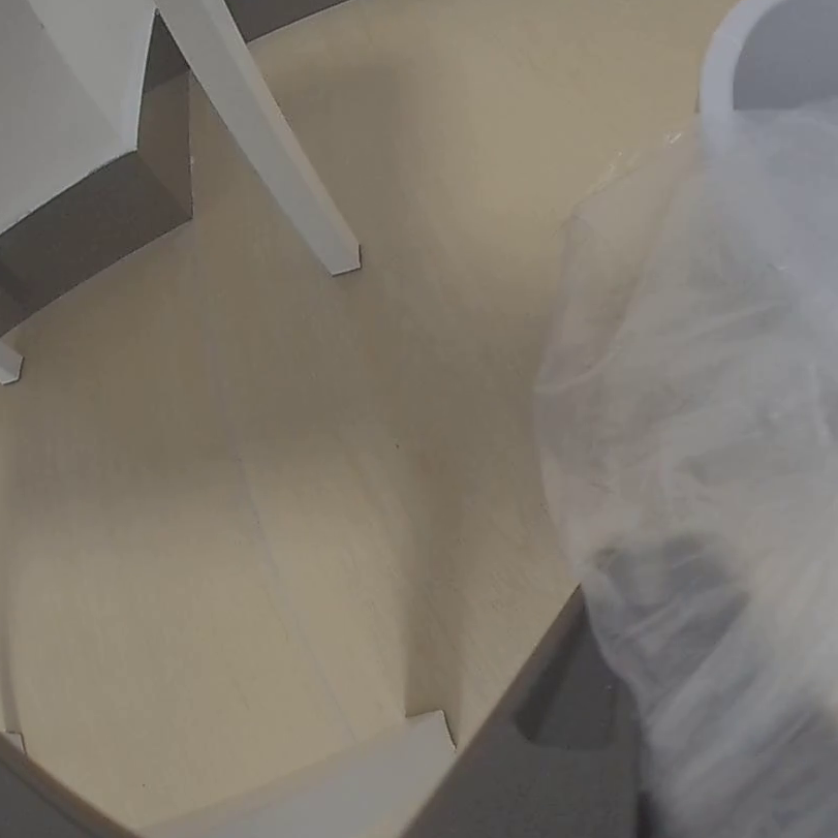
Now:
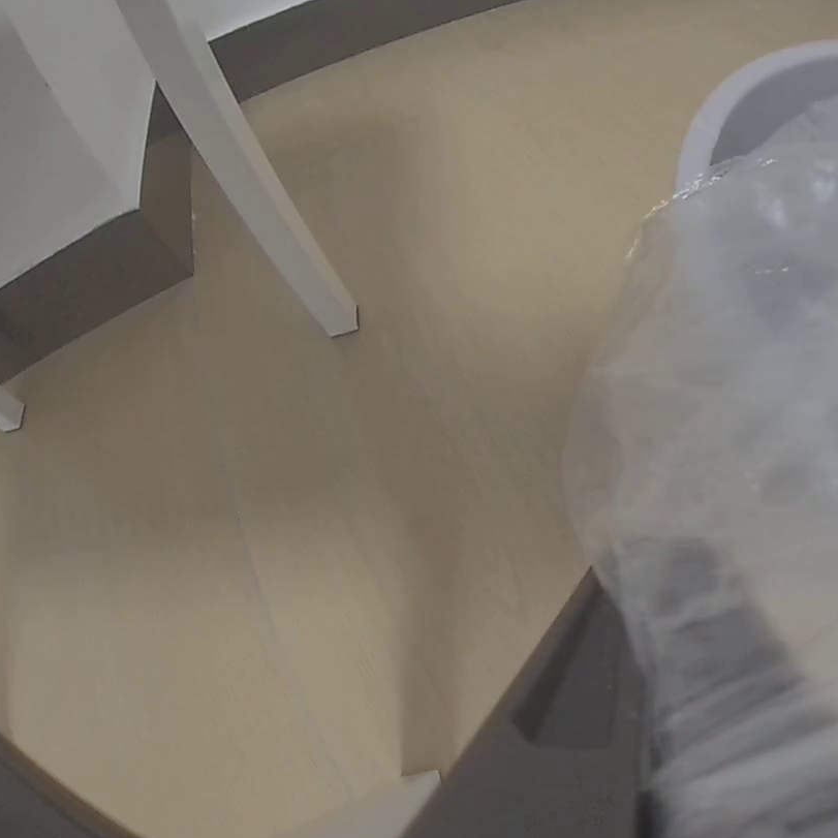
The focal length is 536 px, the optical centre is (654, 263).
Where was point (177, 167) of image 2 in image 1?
[175, 112]
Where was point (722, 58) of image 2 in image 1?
[731, 3]
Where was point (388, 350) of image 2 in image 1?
[392, 288]
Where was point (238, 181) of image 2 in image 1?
[241, 112]
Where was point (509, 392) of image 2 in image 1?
[515, 329]
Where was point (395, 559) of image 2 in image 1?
[399, 497]
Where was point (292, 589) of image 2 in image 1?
[296, 529]
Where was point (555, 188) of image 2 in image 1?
[561, 128]
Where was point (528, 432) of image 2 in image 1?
[534, 369]
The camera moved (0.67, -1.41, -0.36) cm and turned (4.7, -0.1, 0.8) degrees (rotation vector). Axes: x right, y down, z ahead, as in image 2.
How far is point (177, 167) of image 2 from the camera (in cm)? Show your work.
Same point in image 1: (175, 112)
Lens distortion: too large to triangulate
Depth by eye: about 46.1 cm
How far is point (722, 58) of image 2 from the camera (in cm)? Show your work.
Same point in image 1: (731, 3)
Lens distortion: too large to triangulate
Depth by eye: about 66.9 cm
